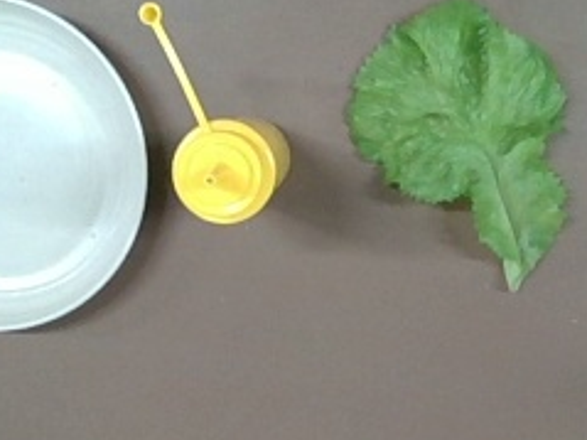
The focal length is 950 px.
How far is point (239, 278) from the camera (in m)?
0.586
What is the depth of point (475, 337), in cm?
58.6
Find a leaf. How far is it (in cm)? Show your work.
Position in the image: (455, 106)
Edge pixels: (382, 41), (563, 203)
Span in the image = sqrt((563 - 382)^2 + (203 - 41)^2) = 243 px
True span: about 14.3 cm
Distance = focal length * true span / span in the image = 950 * 14.3 / 243 = 55.9 cm
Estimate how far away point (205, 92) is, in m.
0.567
